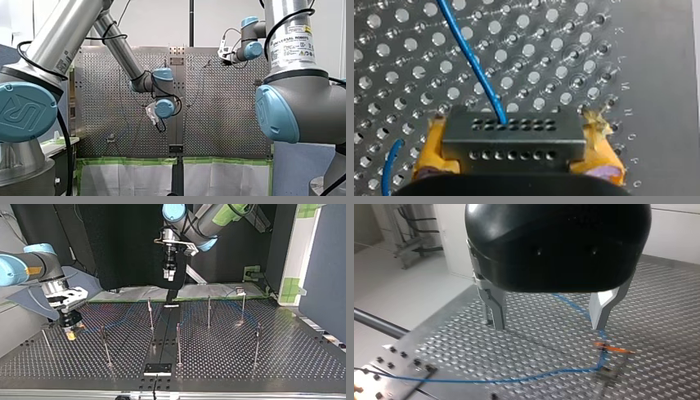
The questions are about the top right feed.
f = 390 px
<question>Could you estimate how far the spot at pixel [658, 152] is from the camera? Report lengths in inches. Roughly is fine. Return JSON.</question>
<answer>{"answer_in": 12}</answer>
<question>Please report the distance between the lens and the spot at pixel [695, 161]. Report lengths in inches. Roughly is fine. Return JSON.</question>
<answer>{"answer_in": 12}</answer>
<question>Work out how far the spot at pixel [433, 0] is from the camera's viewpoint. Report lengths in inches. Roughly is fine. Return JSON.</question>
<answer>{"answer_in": 10}</answer>
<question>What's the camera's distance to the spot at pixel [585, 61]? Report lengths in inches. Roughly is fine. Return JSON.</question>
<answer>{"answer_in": 11}</answer>
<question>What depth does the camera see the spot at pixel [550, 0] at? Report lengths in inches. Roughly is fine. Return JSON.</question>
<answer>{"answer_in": 10}</answer>
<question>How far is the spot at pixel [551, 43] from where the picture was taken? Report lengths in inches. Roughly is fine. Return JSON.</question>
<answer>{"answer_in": 11}</answer>
